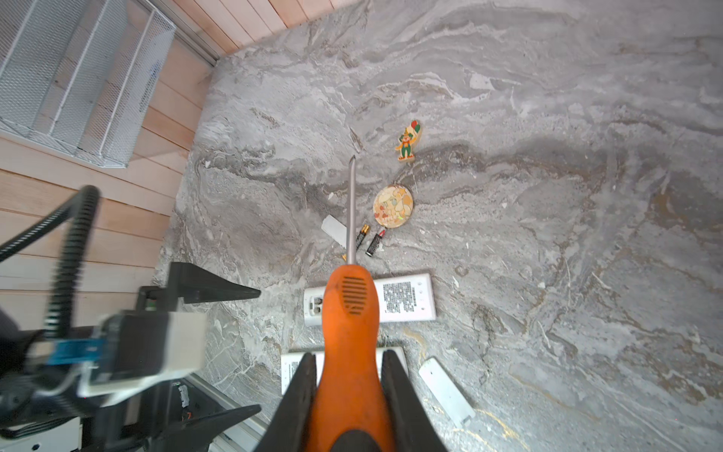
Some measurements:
Query: what depth is the spot at pixel (514, 139) at
Report lengths in inches. No need to be exact.
Result: 12 inches
Query: Tell me the distance from the viewpoint to the orange-handled screwdriver at (350, 313). Report lengths in inches. No need to be exact.
Result: 3 inches
Query: I'd like the distance from the camera to the spot at pixel (615, 236). Report lengths in inches. No need to be exact.
Result: 9 inches
Query: For the log: distance between the orange-handled screwdriver at (350, 313) and the spot at pixel (286, 215)? Report lengths in inches. No need to be exact.
Result: 15 inches
Query: depth from camera for the spot at pixel (286, 215)
Report lengths in inches. No need to be exact.
Result: 18 inches
